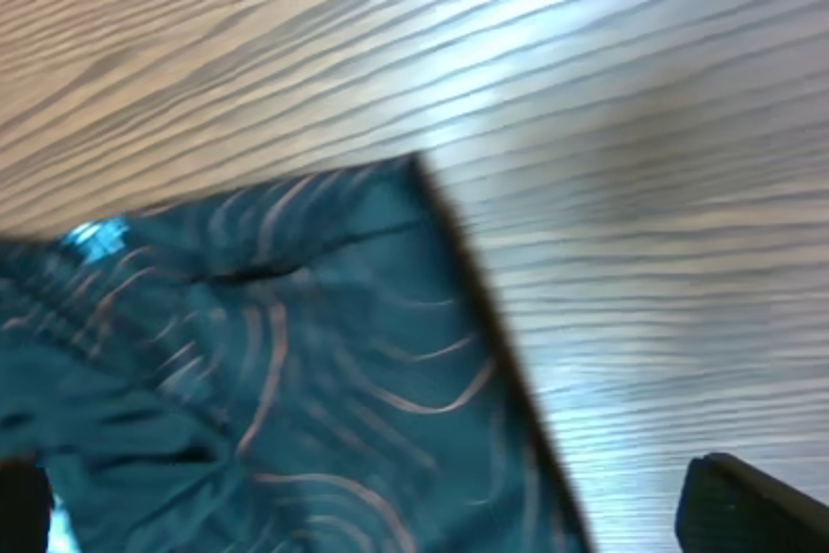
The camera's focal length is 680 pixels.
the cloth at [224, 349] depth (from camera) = 32.6 cm
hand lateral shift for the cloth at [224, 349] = 6.8 cm left
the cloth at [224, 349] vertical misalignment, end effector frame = 11.2 cm down
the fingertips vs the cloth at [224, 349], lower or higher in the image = lower
